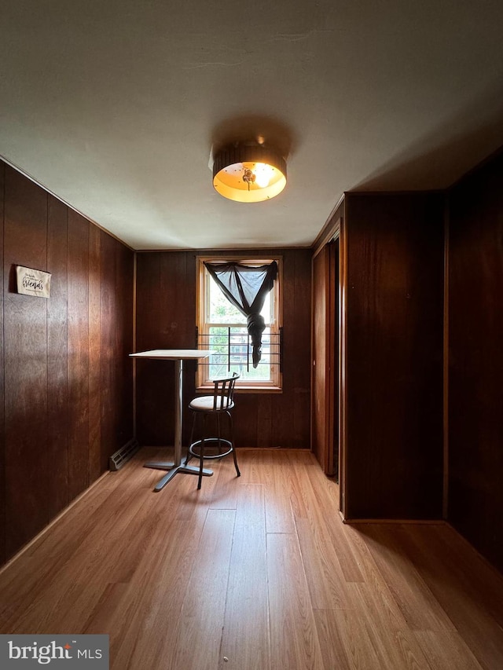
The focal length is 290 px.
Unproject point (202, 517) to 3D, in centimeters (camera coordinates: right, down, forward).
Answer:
(-34, 127, 200)

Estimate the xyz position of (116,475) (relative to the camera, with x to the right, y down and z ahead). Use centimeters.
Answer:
(-122, 128, 260)

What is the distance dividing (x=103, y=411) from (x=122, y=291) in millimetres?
1217

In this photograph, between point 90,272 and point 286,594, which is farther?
point 90,272

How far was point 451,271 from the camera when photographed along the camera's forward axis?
1895 mm

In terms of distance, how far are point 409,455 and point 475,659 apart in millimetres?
956

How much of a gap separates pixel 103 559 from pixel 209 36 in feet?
8.01

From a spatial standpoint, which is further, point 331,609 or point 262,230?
point 262,230

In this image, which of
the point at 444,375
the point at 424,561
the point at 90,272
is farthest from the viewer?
the point at 90,272

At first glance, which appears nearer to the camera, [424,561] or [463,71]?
[463,71]

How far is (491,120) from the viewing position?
1.29m

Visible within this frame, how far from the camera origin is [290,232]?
2.75 metres

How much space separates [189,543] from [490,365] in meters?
2.04

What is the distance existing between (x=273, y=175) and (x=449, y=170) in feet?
3.48

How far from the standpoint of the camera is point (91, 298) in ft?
8.04

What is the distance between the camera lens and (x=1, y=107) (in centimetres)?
119

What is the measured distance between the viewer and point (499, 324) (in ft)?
5.03

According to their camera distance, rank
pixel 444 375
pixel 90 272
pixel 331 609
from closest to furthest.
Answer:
pixel 331 609
pixel 444 375
pixel 90 272

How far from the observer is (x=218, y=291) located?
11.0ft

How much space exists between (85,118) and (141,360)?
2396 mm

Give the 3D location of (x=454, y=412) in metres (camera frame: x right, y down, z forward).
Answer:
(1.32, 0.51, 1.87)

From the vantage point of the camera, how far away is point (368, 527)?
1.91 m

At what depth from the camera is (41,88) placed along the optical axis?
1.10 metres
